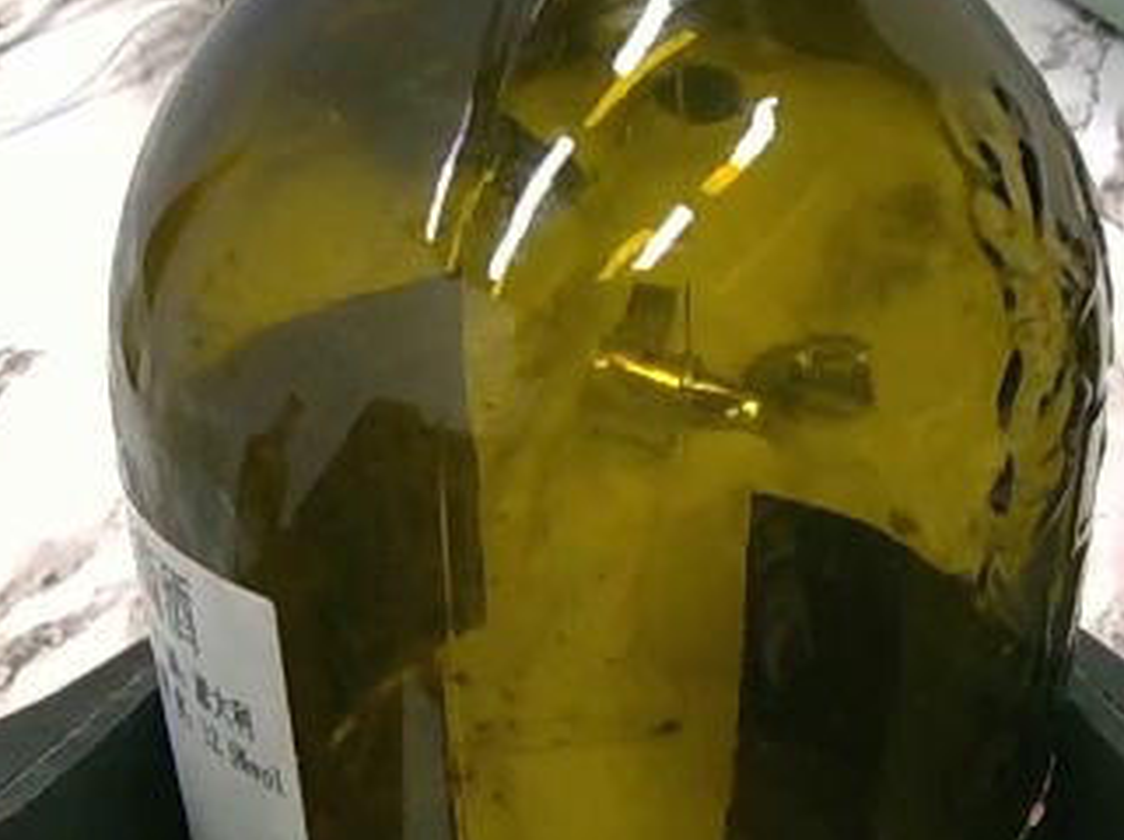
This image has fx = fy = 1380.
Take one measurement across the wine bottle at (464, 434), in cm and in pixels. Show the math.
Actual span ≈ 6.8 cm
Edges: (117, 434), (1097, 434)
Span in pixels = 1097 − 117 = 980 px
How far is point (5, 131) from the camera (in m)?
0.434
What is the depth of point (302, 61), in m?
0.082
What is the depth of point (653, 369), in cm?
7.6
